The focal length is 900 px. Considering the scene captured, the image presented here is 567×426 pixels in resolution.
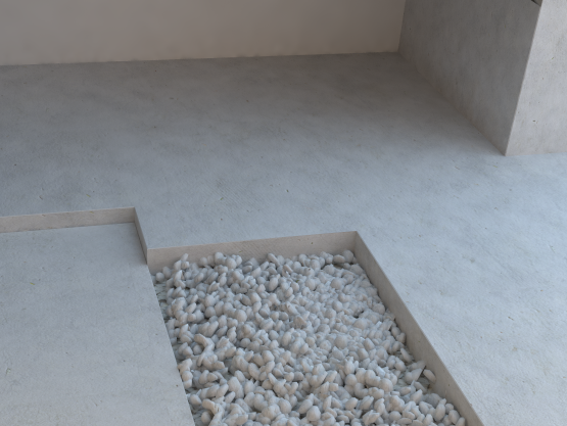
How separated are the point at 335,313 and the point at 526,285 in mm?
614

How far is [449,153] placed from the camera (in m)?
3.62

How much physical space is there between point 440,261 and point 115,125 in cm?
145

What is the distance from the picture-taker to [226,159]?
135 inches

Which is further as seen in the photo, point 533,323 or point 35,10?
point 35,10

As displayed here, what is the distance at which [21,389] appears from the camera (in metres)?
2.33

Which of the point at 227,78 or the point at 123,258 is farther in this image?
the point at 227,78

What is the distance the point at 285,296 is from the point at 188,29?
1.85 m

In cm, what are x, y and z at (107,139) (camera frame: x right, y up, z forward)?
(-67, 28, 352)

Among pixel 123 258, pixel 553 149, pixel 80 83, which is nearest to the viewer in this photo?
pixel 123 258

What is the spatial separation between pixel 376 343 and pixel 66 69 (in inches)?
84.0

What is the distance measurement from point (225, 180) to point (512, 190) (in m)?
1.06

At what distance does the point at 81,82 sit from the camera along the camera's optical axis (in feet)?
13.0

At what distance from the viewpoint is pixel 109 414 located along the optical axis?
7.45 feet

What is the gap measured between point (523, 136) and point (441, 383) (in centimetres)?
146

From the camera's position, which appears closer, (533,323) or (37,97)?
(533,323)

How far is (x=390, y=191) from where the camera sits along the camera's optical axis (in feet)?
10.9

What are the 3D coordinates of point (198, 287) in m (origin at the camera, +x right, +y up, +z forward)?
(-0.27, -0.23, 2.84)

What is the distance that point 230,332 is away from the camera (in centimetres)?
259

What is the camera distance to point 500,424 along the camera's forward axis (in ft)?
7.39

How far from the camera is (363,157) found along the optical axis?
3534 mm

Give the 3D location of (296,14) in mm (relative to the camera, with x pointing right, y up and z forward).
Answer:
(61, 901, 4345)

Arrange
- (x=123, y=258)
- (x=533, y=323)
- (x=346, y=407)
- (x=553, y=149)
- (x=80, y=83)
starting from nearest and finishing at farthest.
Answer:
(x=346, y=407) < (x=533, y=323) < (x=123, y=258) < (x=553, y=149) < (x=80, y=83)
